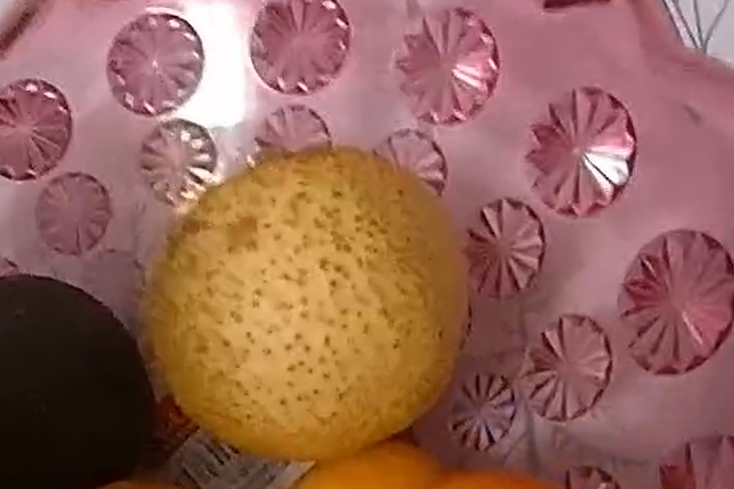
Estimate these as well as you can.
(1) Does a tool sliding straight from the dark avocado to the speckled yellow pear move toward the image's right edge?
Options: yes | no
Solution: yes
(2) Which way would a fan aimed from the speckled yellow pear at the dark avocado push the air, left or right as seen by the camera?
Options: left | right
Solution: left
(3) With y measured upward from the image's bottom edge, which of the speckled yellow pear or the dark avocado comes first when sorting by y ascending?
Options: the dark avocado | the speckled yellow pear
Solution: the dark avocado
